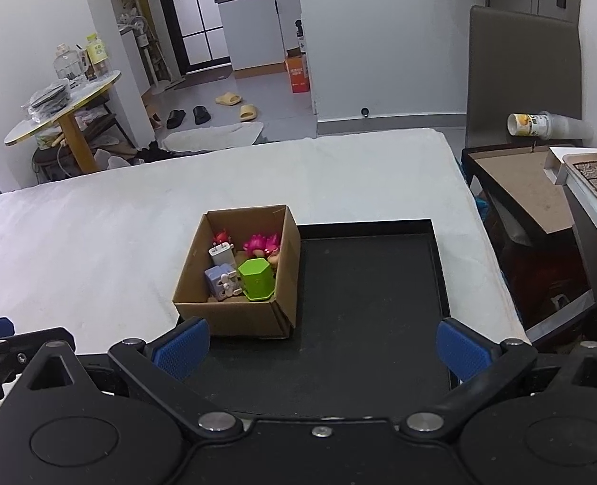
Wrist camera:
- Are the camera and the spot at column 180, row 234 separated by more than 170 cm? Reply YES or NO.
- NO
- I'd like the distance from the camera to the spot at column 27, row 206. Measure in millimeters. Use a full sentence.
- The spot at column 27, row 206 lies at roughly 1003 mm from the camera.
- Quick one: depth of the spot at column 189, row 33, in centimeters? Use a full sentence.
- From where the picture was taken, the spot at column 189, row 33 is about 292.2 cm away.
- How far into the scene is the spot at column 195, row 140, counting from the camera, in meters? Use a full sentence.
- Looking through the camera, the spot at column 195, row 140 is about 2.012 m away.
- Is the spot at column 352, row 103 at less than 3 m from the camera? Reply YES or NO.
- YES
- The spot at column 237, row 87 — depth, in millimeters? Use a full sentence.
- The range from the camera to the spot at column 237, row 87 is 2605 mm.
